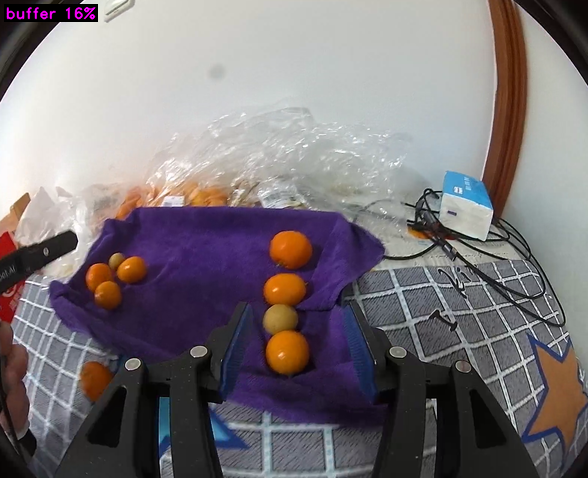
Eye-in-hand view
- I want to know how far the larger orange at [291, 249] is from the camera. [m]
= 0.223
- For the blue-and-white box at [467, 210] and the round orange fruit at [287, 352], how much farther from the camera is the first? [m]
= 0.121
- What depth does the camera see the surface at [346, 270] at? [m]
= 0.197
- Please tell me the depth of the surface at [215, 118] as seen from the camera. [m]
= 0.361
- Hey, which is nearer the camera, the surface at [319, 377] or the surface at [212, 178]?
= surface at [319, 377]
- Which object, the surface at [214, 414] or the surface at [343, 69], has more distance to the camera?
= surface at [343, 69]
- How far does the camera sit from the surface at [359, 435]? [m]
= 0.110
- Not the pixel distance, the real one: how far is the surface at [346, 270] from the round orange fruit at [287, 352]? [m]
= 0.089
